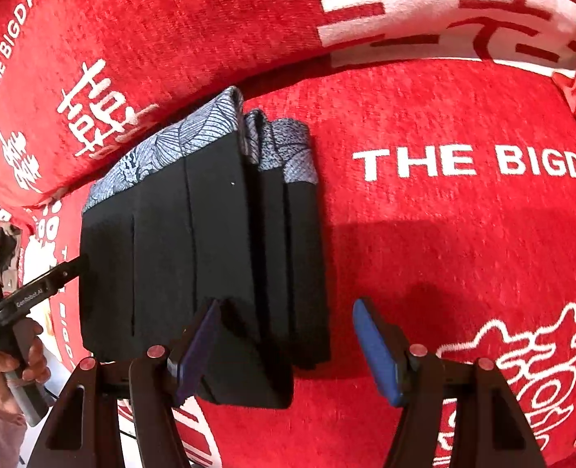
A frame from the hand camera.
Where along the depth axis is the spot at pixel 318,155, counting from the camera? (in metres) 0.198
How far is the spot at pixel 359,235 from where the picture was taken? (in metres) 0.174
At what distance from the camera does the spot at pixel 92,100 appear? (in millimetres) 205
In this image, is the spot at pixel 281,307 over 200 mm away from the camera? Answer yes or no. No.
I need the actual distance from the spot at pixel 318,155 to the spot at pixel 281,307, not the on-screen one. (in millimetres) 125
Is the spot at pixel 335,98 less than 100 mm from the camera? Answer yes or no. No.
